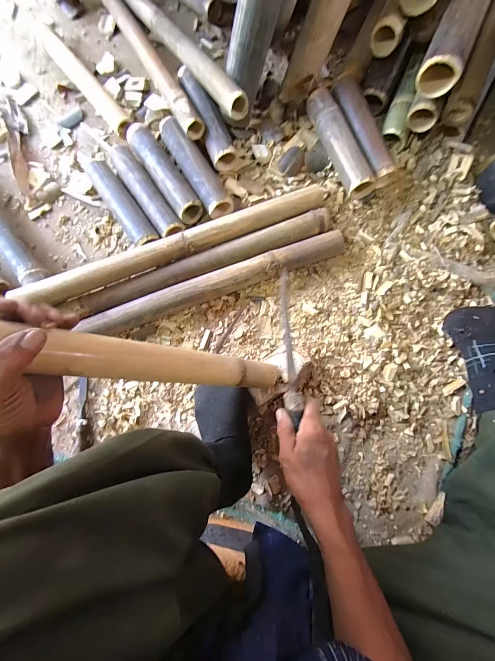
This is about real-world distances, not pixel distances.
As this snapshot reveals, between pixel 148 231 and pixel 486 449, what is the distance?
70.5 cm

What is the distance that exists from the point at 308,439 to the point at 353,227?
479 millimetres

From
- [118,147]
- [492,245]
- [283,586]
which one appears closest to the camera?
[283,586]

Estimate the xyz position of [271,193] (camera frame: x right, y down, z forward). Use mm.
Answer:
(55, -314, 644)

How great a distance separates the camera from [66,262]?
66.1 centimetres

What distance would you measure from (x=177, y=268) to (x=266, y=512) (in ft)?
1.66

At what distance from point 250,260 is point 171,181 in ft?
0.81

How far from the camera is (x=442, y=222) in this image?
24.01 inches

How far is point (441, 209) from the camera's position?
61.7 centimetres

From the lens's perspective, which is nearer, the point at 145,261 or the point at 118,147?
the point at 145,261

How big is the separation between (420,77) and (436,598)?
0.82m

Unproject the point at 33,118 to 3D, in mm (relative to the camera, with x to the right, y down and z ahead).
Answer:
(-547, -541, 720)

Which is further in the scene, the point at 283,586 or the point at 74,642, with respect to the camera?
the point at 283,586

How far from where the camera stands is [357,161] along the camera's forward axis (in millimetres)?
572

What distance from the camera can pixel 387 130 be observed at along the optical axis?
59.7 centimetres

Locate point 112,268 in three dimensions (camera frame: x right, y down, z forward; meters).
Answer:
(-0.267, -0.122, 0.559)

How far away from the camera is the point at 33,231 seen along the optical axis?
2.219ft

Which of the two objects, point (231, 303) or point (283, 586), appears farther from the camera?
point (231, 303)

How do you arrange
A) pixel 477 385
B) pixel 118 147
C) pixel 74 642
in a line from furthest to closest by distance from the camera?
pixel 118 147, pixel 477 385, pixel 74 642

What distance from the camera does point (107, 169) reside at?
641 mm

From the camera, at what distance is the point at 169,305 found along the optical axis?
22.59 inches

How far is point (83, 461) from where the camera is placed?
18.7 cm

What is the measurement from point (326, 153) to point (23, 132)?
0.76 metres
